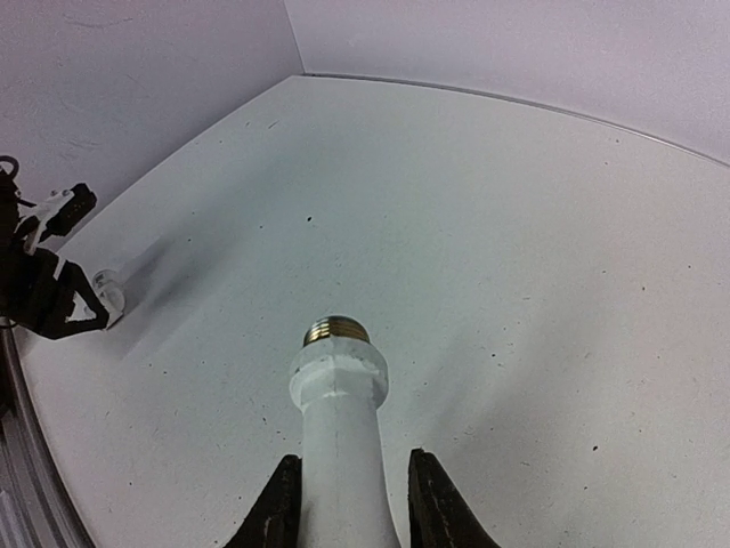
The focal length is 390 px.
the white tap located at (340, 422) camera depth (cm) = 8.4
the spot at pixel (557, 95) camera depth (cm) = 49.7
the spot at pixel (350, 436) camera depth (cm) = 8.0
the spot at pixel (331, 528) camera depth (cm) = 6.2
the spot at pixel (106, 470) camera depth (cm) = 25.7
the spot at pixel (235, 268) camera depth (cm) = 38.3
